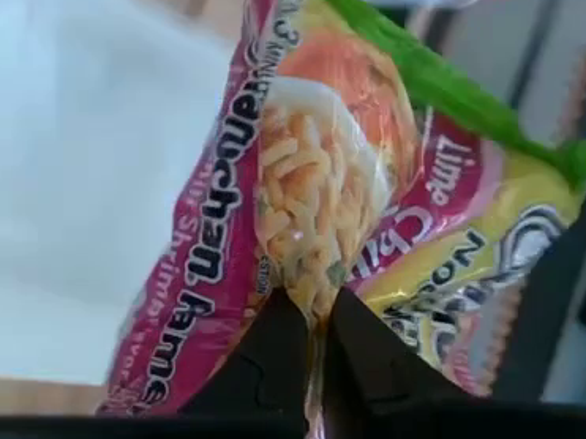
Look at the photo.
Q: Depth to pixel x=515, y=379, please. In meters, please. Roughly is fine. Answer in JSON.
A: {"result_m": 2.1}
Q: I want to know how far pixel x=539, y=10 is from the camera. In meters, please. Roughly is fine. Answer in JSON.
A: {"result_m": 1.7}
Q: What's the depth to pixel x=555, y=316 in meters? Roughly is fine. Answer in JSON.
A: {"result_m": 2.2}
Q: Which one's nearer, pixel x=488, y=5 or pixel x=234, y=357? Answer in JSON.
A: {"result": "pixel x=234, y=357"}
